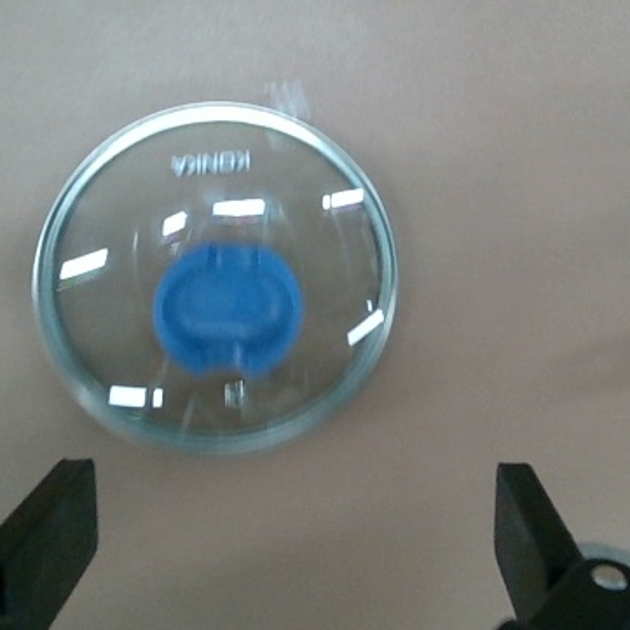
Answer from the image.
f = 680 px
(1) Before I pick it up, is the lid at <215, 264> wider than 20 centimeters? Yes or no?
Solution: no
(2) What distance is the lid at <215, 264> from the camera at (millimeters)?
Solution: Close to 315 millimeters.
